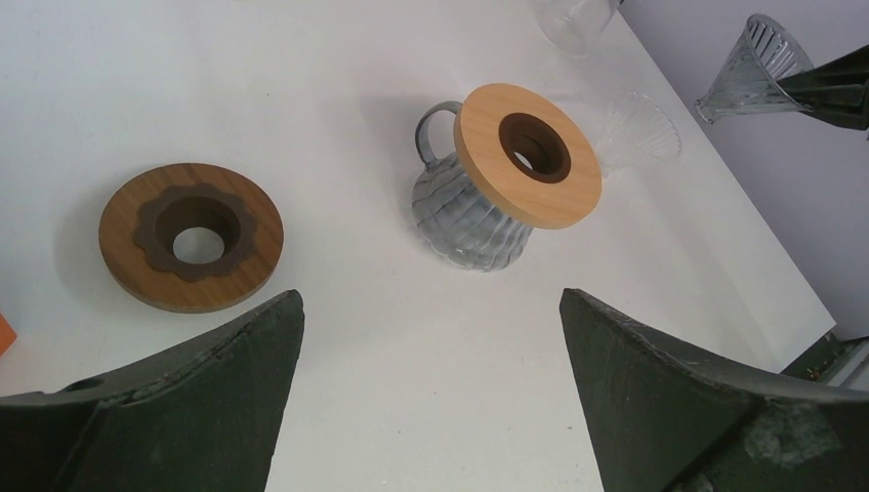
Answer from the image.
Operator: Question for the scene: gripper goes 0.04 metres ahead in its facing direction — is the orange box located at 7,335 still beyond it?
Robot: No.
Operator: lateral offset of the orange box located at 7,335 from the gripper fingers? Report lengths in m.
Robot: 0.214 metres to the left, approximately.
